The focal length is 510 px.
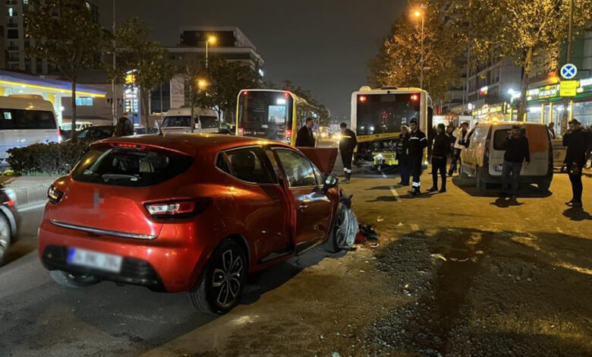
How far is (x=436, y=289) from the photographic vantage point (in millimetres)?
5301

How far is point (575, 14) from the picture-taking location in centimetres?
1945

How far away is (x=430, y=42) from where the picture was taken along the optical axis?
42.4 meters

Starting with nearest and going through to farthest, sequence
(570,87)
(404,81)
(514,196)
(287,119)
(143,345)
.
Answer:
1. (143,345)
2. (514,196)
3. (570,87)
4. (287,119)
5. (404,81)

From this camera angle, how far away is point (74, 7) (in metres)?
15.8

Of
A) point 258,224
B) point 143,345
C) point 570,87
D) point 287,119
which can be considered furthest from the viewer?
point 287,119

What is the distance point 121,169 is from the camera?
4.50 meters

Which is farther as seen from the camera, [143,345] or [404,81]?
[404,81]

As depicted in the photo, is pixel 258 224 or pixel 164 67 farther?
pixel 164 67

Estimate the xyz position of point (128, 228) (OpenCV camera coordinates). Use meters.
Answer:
(-1.34, 0.40, 4.04)

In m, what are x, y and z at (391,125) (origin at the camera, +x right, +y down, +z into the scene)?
(3.30, -1.83, 17.52)

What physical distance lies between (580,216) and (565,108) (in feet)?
38.5

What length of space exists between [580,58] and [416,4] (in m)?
16.4

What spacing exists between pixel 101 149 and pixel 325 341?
2.66 meters

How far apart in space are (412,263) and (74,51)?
14.0 meters

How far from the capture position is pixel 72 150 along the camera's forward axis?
41.5 ft

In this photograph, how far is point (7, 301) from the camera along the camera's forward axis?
15.5 feet

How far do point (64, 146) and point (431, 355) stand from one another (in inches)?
446

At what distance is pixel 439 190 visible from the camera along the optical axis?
1277cm

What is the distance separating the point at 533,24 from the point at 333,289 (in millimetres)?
19104

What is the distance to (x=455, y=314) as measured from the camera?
4.61m

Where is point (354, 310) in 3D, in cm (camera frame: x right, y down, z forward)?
(55, 122, 469)

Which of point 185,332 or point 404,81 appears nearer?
point 185,332
